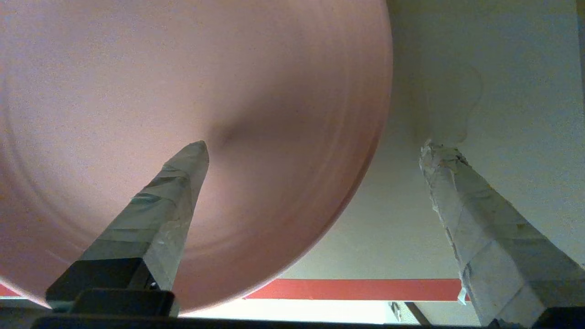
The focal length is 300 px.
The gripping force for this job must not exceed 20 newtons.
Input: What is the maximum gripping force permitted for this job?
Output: The maximum permitted gripping force is 20 newtons.
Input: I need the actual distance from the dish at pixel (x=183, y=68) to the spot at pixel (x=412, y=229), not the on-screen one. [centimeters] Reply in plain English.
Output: approx 13.5 cm
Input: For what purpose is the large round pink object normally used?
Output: Holding or serving food.
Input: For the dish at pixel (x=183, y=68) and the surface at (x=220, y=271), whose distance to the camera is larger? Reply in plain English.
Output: The dish at pixel (x=183, y=68), I'd say.
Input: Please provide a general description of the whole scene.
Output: A large, round, pink dish occupies the left and centre of the view, beside a pale, plain surface. Two gripper fingers wrapped in greyish tape extend into the view from below, set well apart, with the left one over the dish. A red strip and a brighter area are visible near the bottom.
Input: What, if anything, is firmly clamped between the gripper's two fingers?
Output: Nothing appears to be clamped.
